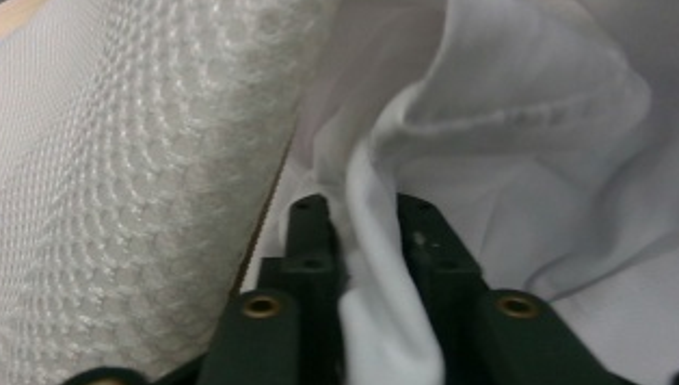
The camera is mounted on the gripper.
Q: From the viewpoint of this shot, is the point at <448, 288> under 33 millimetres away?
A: no
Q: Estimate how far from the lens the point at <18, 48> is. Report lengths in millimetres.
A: Depth: 275 millimetres.
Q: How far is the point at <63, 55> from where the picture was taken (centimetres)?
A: The camera is 26.4 centimetres from the point at <63, 55>.
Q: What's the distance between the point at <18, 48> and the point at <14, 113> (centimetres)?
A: Roughly 6.0 centimetres in a straight line.
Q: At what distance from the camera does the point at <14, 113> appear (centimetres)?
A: That's 24.1 centimetres.
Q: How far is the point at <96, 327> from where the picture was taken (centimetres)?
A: 8.4 centimetres.
